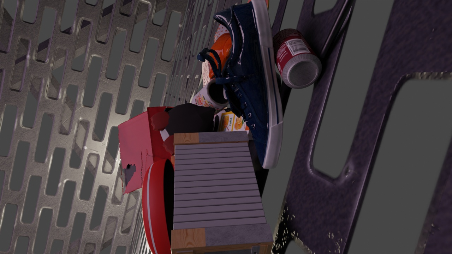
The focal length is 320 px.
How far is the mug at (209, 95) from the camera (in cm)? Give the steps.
Edge pixels: (191, 103), (215, 80)
Real size across the view ≈ 8.7 cm
Apparent size = sqrt((215 - 191)^2 + (103 - 80)^2) = 33 px
Distance from the camera = focal length * real size / apparent size = 320 * 8.7 / 33 = 84.4 cm
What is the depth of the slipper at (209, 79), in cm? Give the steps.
Edge pixels: (202, 63), (223, 108)
Real size across the view ≈ 15.2 cm
Apparent size = sqrt((223 - 202)^2 + (108 - 63)^2) = 50 px
Distance from the camera = focal length * real size / apparent size = 320 * 15.2 / 50 = 97.3 cm
